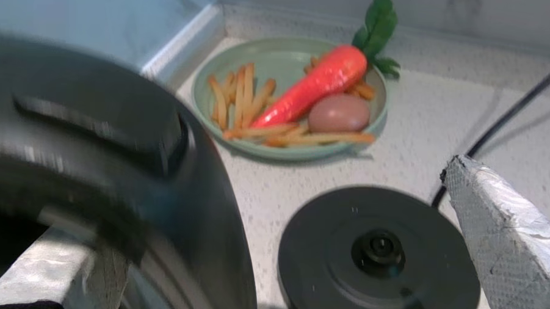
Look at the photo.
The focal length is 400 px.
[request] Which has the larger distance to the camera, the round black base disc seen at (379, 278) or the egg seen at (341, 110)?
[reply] The egg.
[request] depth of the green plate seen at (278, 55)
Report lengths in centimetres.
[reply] Approximately 46.3 centimetres.
